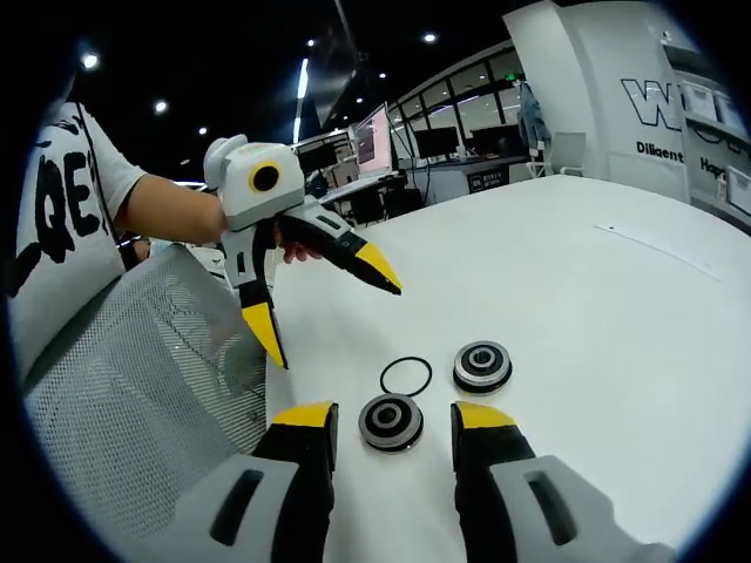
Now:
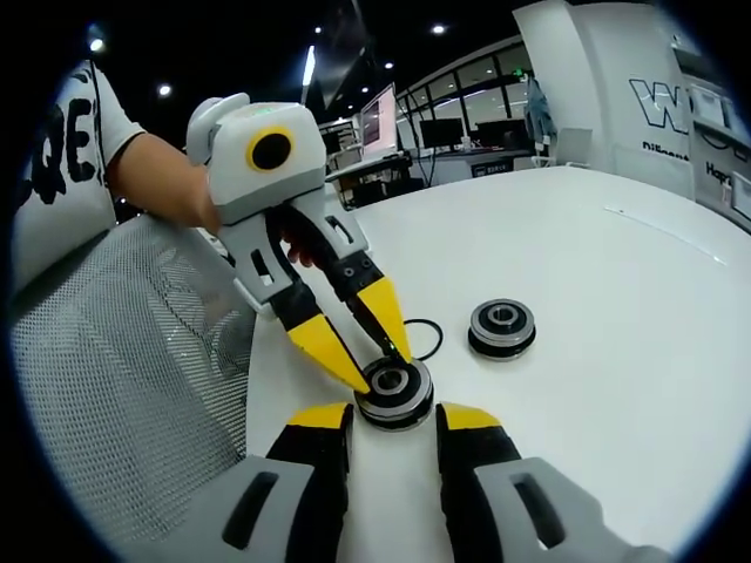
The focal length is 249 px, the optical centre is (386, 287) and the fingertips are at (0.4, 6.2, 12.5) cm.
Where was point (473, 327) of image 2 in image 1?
[456, 369]
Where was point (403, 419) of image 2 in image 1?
[399, 445]
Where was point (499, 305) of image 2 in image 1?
[479, 348]
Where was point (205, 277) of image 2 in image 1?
[208, 300]
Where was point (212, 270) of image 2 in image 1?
[214, 296]
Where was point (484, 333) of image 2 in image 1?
[465, 375]
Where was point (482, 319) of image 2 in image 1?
[464, 362]
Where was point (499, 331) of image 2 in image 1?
[479, 373]
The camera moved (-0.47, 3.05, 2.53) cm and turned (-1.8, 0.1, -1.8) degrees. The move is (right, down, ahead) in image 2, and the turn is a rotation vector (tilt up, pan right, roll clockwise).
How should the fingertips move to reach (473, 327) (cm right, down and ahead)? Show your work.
Same point in image 1: (456, 369)
Lens distortion: too large to triangulate
Estimated depth: about 14.5 cm
Right of the camera: about 5.4 cm
Down from the camera: about 2.5 cm
From the fingertips = (right, down, depth) - fingertips = (5.4, 2.5, 14.5) - (0.4, 6.2, 12.5) = (5.0, -3.7, 2.0) cm
Between the fingers? no
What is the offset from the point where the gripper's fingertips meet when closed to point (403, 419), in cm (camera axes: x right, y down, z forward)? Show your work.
Same point in image 1: (399, 445)
Lens distortion: too large to triangulate
Estimated depth: about 11.0 cm
Right of the camera: about 0.8 cm
Down from the camera: about 6.5 cm
From the fingertips = (right, down, depth) - fingertips = (0.8, 6.5, 11.0) - (0.4, 6.2, 12.5) = (0.4, 0.3, -1.5) cm
Between the fingers? yes
